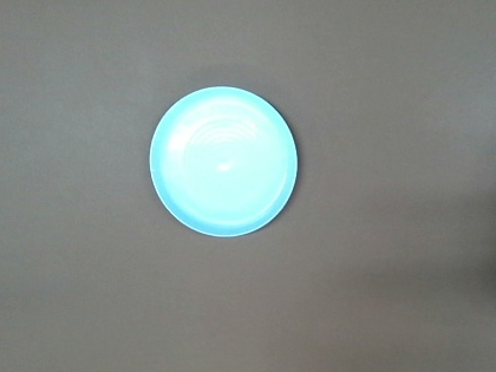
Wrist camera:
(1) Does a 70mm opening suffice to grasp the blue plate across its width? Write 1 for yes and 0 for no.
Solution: 0
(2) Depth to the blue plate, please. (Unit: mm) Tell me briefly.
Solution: Along the camera's viewing axis, the blue plate is 578mm out.
